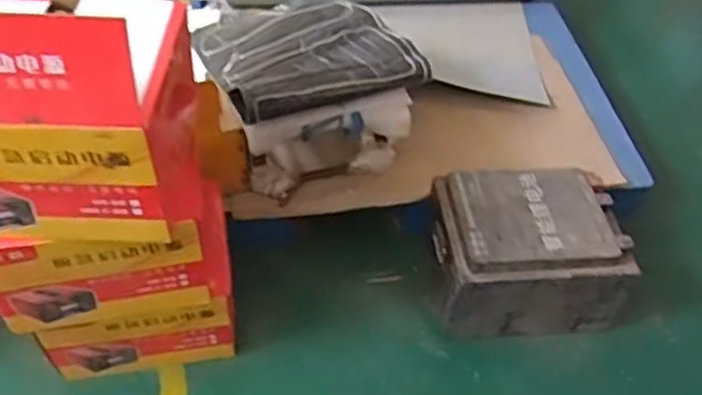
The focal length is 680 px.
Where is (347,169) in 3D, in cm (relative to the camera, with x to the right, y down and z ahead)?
(-0.8, -6.5, 160.6)

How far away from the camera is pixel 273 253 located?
1.555 metres

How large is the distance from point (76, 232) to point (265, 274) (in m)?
0.556

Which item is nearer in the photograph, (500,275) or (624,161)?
(500,275)

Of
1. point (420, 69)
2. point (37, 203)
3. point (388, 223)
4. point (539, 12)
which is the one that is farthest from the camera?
point (539, 12)

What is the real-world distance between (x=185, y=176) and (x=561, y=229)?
78.1 cm

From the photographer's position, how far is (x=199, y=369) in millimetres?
1435

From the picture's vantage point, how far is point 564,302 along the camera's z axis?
4.874 feet

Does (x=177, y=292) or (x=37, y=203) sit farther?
(x=177, y=292)

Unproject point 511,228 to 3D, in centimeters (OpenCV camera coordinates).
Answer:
(33.1, 6.3, 140.0)

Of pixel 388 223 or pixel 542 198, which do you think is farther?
pixel 388 223

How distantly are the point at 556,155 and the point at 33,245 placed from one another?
1241 mm

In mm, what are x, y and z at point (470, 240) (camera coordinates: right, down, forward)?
(244, 88, 1393)

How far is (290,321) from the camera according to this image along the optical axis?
1.534m

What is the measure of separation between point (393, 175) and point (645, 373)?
72.9 cm

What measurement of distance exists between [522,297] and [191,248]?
0.729 metres

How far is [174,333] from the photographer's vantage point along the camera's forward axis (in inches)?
53.26

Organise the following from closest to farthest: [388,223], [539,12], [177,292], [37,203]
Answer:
1. [37,203]
2. [177,292]
3. [388,223]
4. [539,12]

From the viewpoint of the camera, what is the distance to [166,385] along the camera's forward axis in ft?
4.637

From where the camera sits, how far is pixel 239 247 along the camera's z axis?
1531mm

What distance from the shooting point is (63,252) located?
3.546 feet

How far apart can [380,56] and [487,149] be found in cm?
43.4

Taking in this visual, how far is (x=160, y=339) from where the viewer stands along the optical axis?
1.366 m
